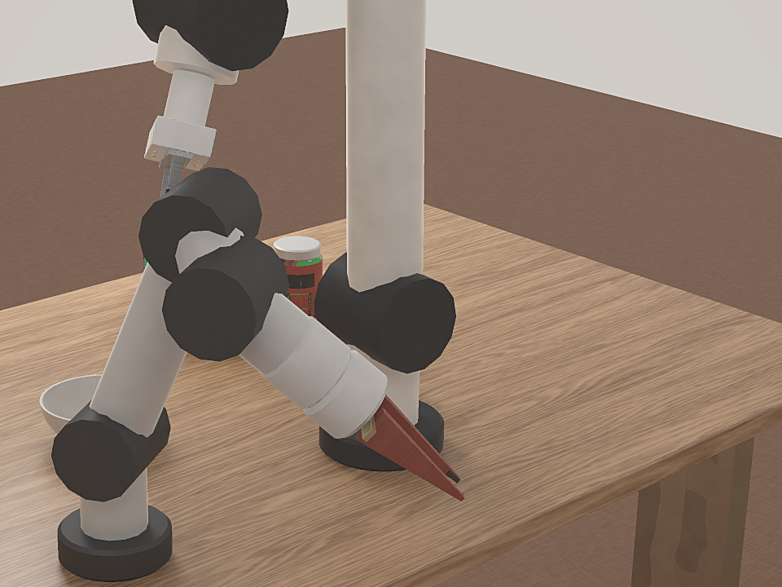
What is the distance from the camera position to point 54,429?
6.583 ft

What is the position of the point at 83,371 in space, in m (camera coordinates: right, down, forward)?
(-0.385, 0.097, 2.240)

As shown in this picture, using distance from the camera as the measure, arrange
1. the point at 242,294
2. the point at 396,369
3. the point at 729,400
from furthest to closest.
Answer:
the point at 729,400 → the point at 396,369 → the point at 242,294

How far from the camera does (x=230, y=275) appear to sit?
5.032 ft

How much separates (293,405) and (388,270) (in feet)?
0.967

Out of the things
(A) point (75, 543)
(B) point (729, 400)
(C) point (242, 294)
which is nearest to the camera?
(C) point (242, 294)

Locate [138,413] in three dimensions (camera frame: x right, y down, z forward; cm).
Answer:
(-24.1, 11.5, 170.8)

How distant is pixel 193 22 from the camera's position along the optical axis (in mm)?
1722

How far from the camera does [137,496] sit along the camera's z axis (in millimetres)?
1756

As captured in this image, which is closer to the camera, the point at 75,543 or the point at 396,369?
the point at 75,543

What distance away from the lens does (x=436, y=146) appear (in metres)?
6.606

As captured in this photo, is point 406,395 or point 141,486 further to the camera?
point 406,395

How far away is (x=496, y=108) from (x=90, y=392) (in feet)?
17.021

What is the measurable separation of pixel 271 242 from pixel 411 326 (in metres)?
0.807

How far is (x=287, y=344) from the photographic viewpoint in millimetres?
1579

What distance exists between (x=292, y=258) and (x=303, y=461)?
0.387 meters

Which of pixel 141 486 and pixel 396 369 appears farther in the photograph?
pixel 396 369

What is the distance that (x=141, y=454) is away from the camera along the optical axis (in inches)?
67.70

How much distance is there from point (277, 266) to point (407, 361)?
0.392 metres

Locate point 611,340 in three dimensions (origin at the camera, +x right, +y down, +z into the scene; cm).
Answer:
(29.4, 6.2, 238.5)

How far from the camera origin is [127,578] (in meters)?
1.750

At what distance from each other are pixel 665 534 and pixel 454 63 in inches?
187.36

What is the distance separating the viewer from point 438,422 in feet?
6.691
